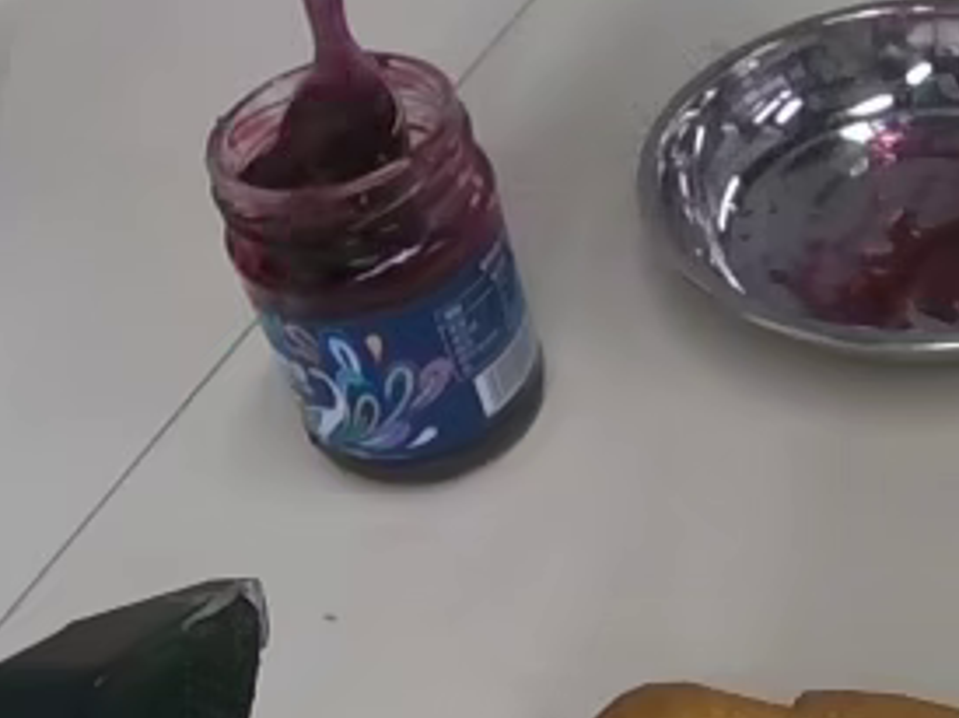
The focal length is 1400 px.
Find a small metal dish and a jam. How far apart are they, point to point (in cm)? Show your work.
Small metal dish: at (911, 176), depth ≈ 35.6 cm
Jam: at (383, 274), depth ≈ 27.5 cm
Offset in the image plane ≈ 12.8 cm
Depth offset = 35.6 - 27.5 = 8.1 cm
Straight-line distance = √(offset in the image plane² + depth offset²) = √(12.8² + 8.1²) = 15.1 cm
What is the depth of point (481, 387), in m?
0.302
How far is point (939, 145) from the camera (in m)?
0.361
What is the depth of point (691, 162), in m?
0.355
